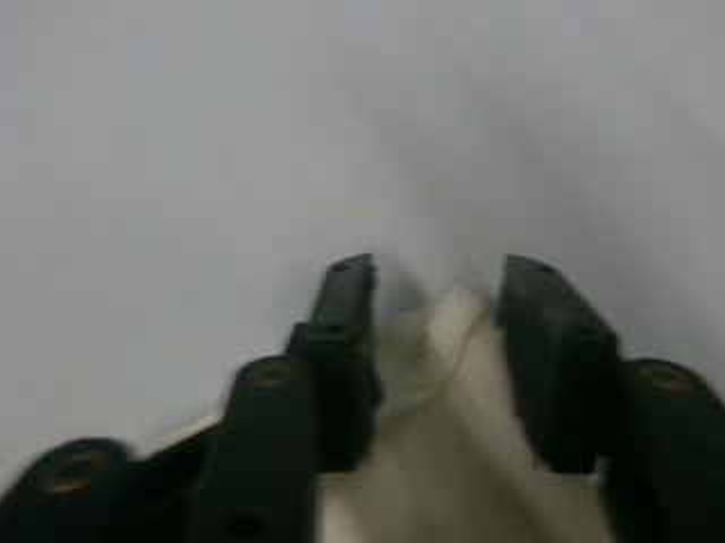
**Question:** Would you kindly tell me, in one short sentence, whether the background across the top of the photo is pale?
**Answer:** Yes, the background across the top is pale.

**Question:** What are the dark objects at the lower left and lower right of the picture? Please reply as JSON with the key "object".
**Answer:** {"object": "gripper fingers"}

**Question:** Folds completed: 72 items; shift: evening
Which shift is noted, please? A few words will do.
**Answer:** The evening shift.

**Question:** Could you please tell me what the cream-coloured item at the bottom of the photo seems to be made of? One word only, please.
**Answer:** Fabric

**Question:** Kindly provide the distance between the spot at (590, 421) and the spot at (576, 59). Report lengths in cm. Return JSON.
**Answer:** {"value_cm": 10.0}

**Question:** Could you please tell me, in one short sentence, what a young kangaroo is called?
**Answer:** A young kangaroo is called a joey.

